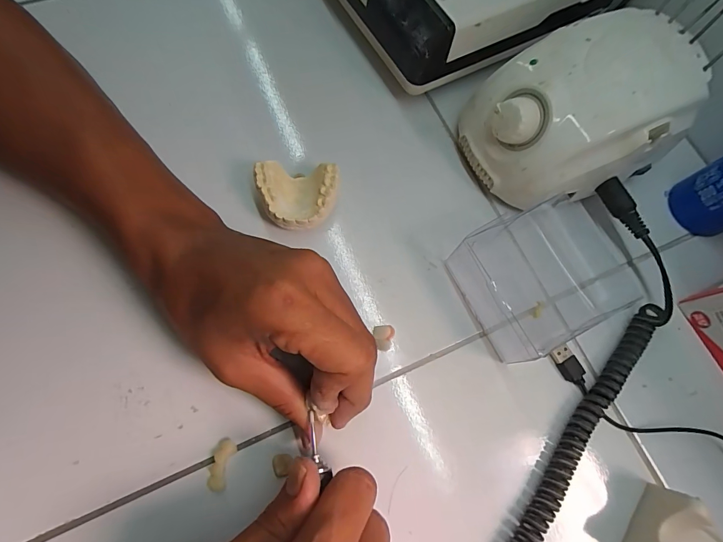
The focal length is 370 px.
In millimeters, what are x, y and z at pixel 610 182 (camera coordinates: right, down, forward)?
(179, -63, 266)

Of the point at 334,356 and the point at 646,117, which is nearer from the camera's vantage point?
the point at 334,356

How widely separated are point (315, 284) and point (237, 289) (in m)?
0.04

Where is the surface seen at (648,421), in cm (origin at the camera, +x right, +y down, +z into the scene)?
(19.0, 10.0, 24.4)

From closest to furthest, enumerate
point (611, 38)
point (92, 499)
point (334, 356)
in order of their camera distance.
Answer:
point (334, 356) → point (92, 499) → point (611, 38)

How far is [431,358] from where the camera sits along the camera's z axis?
0.25 meters

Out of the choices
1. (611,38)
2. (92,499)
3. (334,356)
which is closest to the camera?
(334,356)

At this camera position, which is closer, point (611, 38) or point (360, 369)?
point (360, 369)

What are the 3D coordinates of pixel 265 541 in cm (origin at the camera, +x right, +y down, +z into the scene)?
(-4.3, 12.1, 16.5)

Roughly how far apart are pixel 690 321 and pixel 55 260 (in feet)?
1.49

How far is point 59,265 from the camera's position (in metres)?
0.26

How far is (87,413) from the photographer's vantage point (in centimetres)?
22.5

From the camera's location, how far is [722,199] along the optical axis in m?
0.26

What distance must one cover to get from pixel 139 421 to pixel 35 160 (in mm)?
175

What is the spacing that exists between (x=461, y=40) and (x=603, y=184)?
14.6cm

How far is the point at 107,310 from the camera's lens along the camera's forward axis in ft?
0.81

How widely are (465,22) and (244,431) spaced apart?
1.001ft

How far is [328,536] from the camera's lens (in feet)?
0.51

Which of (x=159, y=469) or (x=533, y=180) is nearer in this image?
(x=159, y=469)

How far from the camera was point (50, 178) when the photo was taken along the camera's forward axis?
232mm

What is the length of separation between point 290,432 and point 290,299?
11.1cm

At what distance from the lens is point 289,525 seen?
0.17 m

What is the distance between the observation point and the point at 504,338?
254mm
